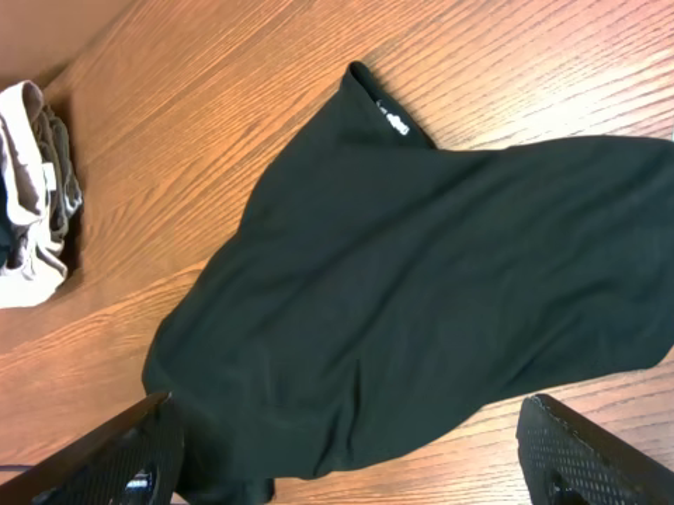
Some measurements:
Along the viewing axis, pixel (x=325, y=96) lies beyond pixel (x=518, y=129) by 0.099 m.
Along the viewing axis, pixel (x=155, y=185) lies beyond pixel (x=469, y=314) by 0.215 m.
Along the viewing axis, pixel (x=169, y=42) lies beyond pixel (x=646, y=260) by 0.268 m.
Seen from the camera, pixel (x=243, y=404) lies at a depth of 0.491 m.
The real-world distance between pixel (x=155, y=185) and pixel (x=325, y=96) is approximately 0.272 m.
